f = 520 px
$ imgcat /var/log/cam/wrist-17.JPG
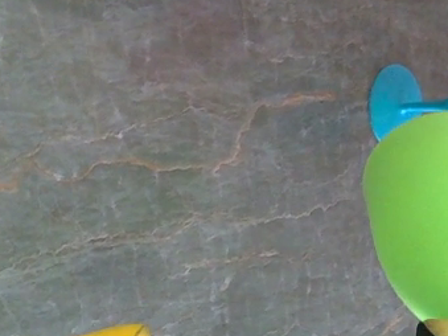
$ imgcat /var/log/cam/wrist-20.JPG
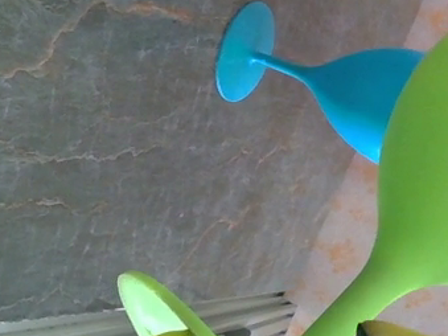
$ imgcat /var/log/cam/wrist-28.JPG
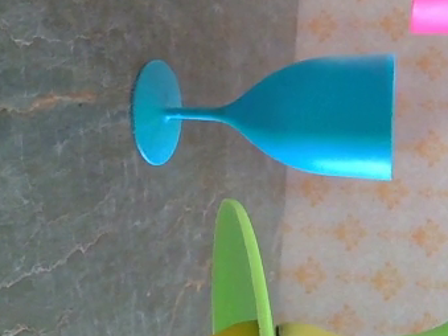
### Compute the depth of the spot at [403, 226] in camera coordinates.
The estimated depth of the spot at [403, 226] from the camera is 80.0 cm.

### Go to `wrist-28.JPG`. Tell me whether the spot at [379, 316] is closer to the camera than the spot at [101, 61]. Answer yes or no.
No

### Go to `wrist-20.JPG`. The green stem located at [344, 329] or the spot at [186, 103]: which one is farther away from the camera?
Of the green stem located at [344, 329] and the spot at [186, 103], the more remote from the camera is the spot at [186, 103].

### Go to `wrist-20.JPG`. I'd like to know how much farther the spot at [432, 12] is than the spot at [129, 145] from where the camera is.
Depth-wise, the spot at [432, 12] exceeds the spot at [129, 145] by 53.4 cm.

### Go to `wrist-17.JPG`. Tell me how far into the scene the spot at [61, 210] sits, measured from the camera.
The spot at [61, 210] is at a depth of 28.1 cm.

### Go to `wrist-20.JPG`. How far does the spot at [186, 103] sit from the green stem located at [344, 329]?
Measured point to point, the green stem located at [344, 329] and the spot at [186, 103] are 24.9 cm apart.

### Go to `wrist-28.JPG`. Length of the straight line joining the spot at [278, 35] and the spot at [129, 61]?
The Euclidean distance from the spot at [278, 35] to the spot at [129, 61] measures 42.0 cm.

